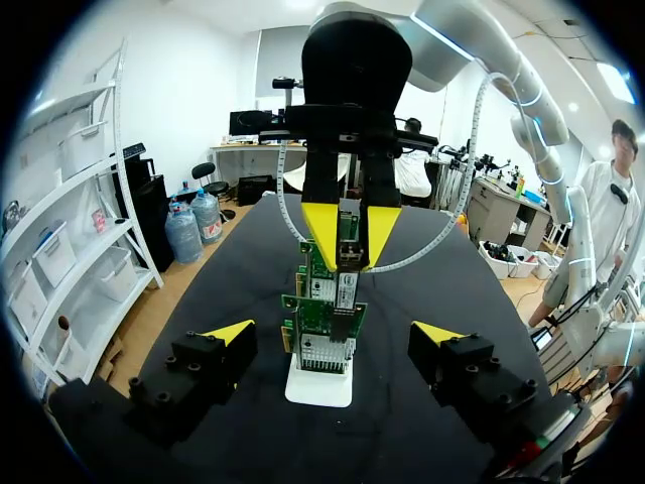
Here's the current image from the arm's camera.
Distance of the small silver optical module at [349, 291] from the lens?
140 mm.
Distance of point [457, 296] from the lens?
368 mm.
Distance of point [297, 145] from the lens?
2174 mm.
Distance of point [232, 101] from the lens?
2280 mm.
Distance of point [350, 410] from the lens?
197 mm.
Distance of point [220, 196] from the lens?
2647 mm.
